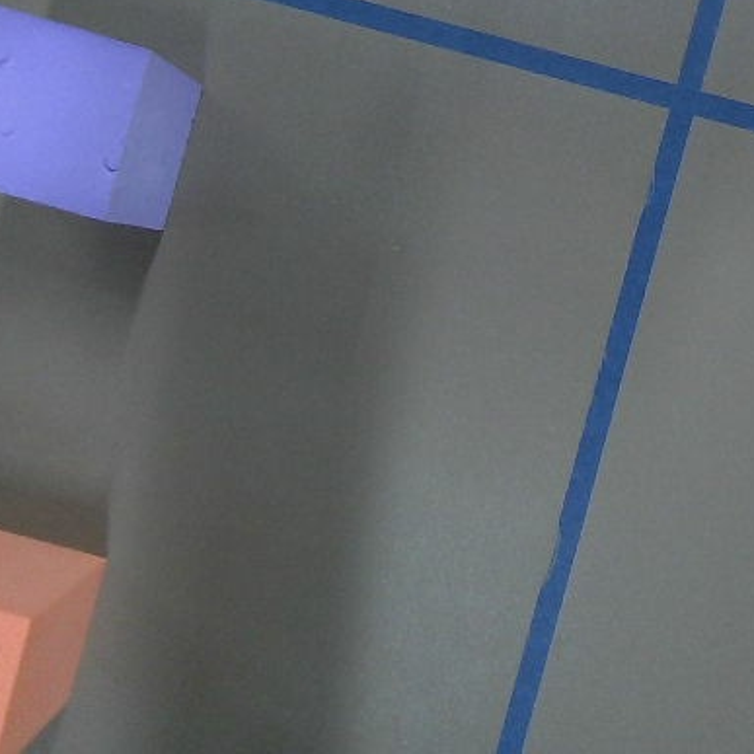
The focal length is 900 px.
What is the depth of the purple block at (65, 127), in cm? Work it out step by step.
Real span ≈ 5.9 cm
Edge pixels: (45, 202), (92, 34)
Apparent span = √((92 − 45)² + (202 − 34)²) = 174 px
Depth = focal length × real span / apparent span = 900 × 5.9 / 174 = 30.5 cm
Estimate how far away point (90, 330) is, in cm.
36.4
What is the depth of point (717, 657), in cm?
37.2
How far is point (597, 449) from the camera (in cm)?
36.9
